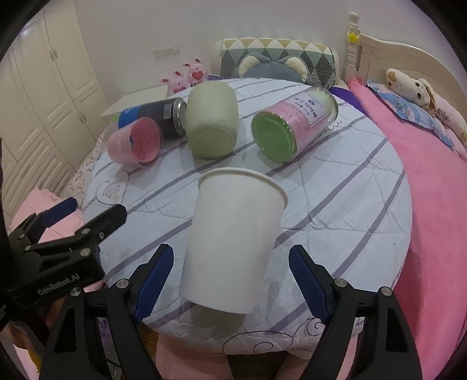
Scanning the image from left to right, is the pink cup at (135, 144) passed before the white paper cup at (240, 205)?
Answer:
Yes.
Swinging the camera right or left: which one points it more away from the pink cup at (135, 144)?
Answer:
Right.
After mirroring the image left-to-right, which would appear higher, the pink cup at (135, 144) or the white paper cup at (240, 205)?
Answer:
The pink cup.
